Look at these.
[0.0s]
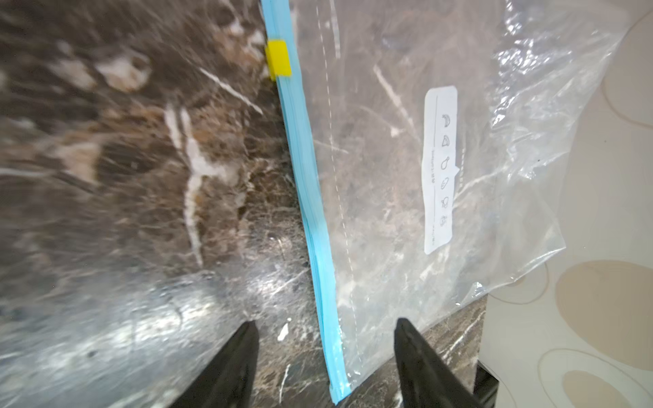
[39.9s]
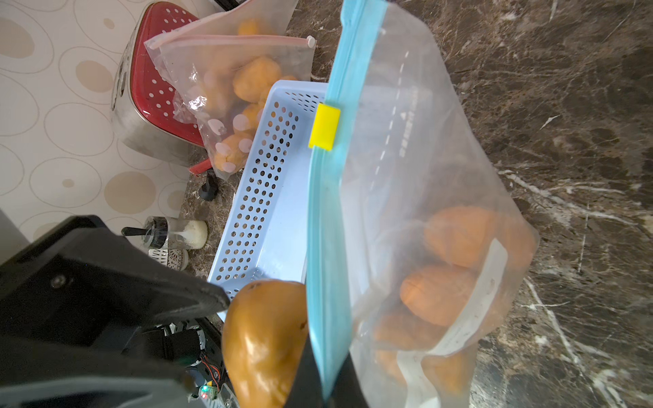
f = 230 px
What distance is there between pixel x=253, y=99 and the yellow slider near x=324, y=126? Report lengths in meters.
About 0.322 metres.
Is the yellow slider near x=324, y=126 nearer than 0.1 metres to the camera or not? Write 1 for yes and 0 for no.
1
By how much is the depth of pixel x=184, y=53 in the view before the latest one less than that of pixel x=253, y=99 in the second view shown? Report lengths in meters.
0.264 metres.
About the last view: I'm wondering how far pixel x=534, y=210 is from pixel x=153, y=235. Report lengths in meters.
About 0.593 metres.
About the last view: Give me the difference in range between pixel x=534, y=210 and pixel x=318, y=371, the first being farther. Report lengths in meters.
About 0.161 metres.
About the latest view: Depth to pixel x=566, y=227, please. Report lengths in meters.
About 0.212 metres.
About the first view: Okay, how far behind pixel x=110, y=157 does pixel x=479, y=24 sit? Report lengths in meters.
About 0.085 metres.
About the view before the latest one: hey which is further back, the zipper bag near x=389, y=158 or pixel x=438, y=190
Pixel x=438, y=190.
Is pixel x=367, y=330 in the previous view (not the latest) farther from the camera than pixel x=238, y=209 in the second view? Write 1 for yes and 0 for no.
0
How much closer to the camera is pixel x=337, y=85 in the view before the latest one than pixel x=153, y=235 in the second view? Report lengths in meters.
0.320 metres.
